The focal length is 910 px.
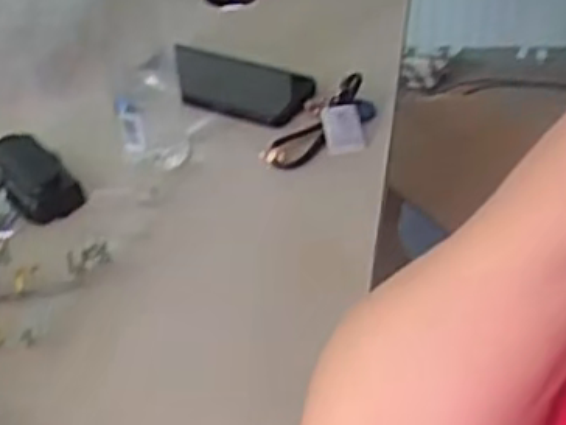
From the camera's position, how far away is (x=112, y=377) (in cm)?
59.9

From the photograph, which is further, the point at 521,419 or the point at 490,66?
the point at 490,66

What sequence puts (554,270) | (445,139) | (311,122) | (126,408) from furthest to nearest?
(445,139), (311,122), (126,408), (554,270)

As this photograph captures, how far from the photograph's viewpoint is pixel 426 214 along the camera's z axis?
1255 mm

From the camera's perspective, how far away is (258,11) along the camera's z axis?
1058 mm

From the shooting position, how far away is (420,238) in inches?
49.51

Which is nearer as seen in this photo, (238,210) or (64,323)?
(64,323)

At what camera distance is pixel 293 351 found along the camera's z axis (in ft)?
2.050

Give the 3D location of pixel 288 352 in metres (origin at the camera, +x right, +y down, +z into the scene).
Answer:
(0.004, 0.096, 0.625)

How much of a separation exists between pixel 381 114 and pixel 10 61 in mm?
354

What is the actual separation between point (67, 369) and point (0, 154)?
0.236 m

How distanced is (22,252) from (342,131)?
11.32 inches

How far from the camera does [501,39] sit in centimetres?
252.0

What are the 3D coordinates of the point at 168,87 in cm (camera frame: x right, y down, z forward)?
(-9.7, -10.5, 77.6)

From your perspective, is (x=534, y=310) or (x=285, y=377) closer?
(x=534, y=310)

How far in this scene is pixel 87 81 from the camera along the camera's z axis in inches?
32.95

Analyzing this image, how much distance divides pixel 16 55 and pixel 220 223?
0.962 ft

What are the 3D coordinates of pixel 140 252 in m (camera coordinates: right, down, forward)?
(-0.107, 0.031, 0.686)

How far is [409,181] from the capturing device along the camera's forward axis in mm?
1231

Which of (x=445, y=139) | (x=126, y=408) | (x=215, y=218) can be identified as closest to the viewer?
(x=126, y=408)

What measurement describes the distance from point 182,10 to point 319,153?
1.118 ft

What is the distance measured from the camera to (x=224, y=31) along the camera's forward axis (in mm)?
1064

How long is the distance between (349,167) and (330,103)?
0.081 metres
